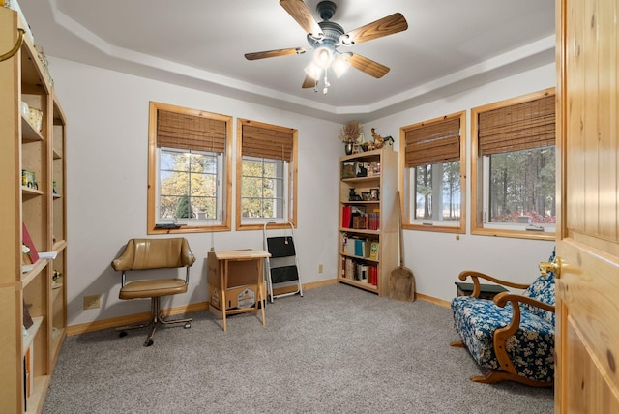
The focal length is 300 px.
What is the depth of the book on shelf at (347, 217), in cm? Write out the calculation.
Endpoints: (347, 205), (346, 228)
Actual size ≈ 34.3 cm
Size in pixels = sqrt((347 - 346)^2 + (228 - 205)^2) = 23 px
Depth = focal length * actual size / size in pixels = 300 * 34.3 / 23 = 447.4 cm
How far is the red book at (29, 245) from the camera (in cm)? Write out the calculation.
Endpoints: (22, 223), (37, 260)
Actual size ≈ 20.9 cm
Size in pixels = sqrt((37 - 22)^2 + (260 - 223)^2) = 40 px
Depth = focal length * actual size / size in pixels = 300 * 20.9 / 40 = 156.8 cm
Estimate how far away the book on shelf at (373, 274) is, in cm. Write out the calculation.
Endpoints: (373, 266), (373, 285)
Actual size ≈ 26.9 cm
Size in pixels = 285 - 266 = 19 px
Depth = focal length * actual size / size in pixels = 300 * 26.9 / 19 = 424.7 cm
